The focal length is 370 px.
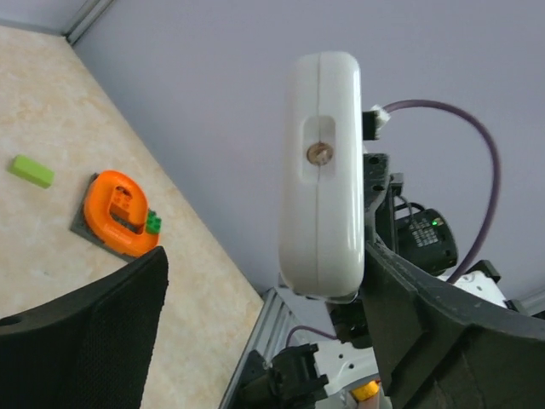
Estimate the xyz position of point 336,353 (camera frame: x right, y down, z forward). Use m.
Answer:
(0.092, 0.214, 0.530)

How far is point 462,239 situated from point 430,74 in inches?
13.22

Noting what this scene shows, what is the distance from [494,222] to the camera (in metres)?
0.734

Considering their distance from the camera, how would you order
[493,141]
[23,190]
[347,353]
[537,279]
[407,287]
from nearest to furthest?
[407,287] < [23,190] < [347,353] < [493,141] < [537,279]

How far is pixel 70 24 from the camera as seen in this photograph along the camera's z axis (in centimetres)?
77.2

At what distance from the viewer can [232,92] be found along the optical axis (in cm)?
76.8

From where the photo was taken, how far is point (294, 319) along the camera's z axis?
0.889 metres

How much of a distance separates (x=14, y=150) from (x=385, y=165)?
0.500 m

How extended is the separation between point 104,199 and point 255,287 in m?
0.446

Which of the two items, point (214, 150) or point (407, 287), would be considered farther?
point (214, 150)

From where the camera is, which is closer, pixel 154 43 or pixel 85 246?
pixel 85 246

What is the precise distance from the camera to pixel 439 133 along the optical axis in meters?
0.709

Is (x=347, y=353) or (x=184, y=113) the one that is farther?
(x=184, y=113)

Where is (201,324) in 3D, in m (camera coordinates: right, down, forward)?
(-0.120, 0.202, 0.618)

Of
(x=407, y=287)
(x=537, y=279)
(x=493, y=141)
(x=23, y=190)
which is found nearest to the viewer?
(x=407, y=287)

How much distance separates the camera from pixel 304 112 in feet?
0.407

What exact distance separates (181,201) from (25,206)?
13.23 inches

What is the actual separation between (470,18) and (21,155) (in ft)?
2.469

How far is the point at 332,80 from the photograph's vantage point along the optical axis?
12.5 centimetres

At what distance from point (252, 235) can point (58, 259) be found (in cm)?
44.7

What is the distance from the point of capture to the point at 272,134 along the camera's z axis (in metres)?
0.774

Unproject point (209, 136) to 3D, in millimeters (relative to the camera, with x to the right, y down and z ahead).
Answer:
(-139, -148, 804)

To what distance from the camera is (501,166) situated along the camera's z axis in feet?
2.309
